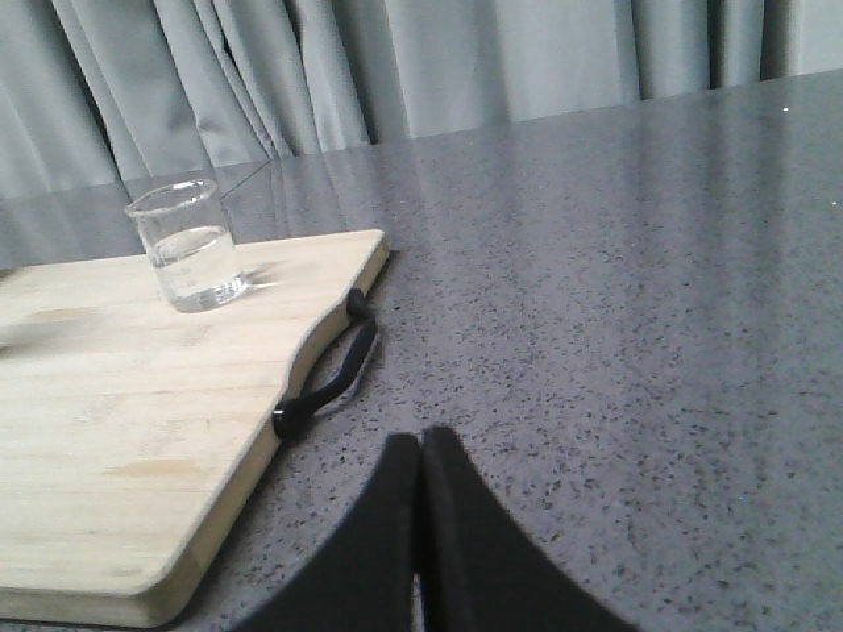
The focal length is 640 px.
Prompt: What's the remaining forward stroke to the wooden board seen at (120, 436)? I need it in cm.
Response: 12.4cm.

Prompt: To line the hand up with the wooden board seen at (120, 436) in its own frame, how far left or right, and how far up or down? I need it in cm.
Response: Left by 11.9cm, down by 6.8cm.

